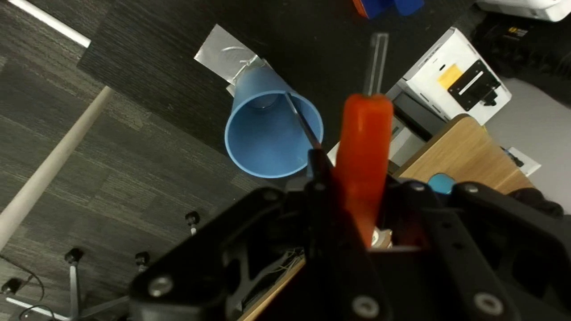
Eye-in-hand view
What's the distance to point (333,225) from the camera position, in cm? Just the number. 10.0
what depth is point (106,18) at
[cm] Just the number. 34.4
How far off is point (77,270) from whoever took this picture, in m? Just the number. 1.669
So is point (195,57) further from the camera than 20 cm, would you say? Yes
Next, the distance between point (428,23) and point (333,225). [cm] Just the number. 39.3
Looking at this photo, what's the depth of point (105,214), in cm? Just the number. 159.5
